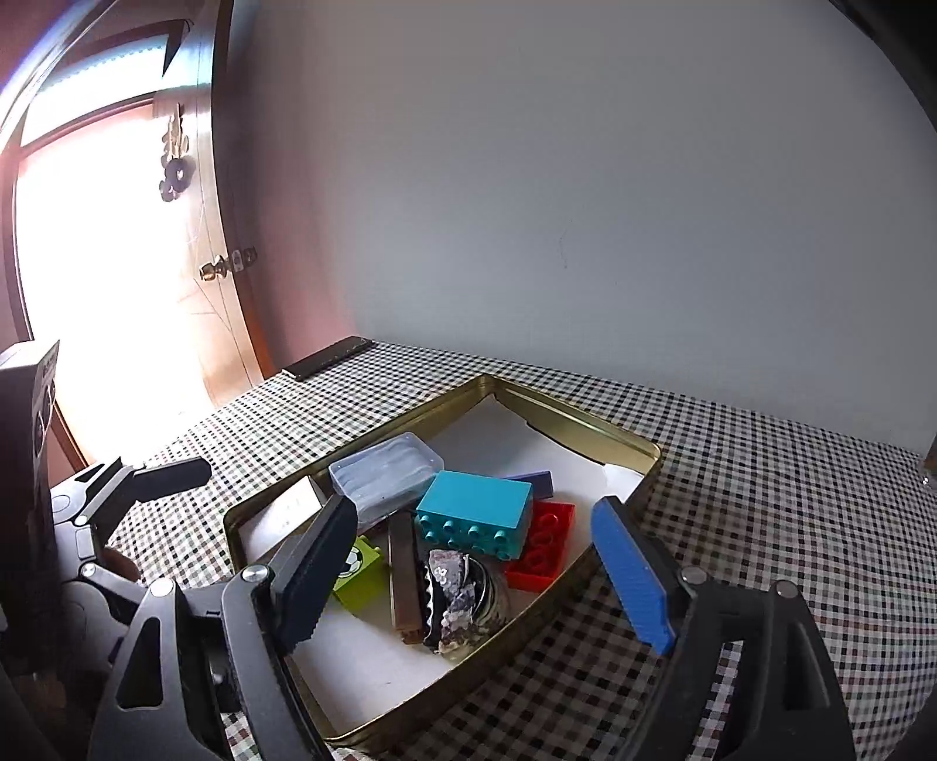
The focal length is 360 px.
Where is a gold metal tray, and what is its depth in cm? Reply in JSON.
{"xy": [557, 592], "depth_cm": 16.8}
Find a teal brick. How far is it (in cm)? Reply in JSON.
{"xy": [475, 518], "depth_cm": 19.1}
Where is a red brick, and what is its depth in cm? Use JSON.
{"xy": [542, 545], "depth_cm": 20.4}
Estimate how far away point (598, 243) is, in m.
0.371
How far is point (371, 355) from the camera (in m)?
0.574
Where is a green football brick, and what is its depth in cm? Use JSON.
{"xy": [358, 571], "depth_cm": 18.8}
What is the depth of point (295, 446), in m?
0.368
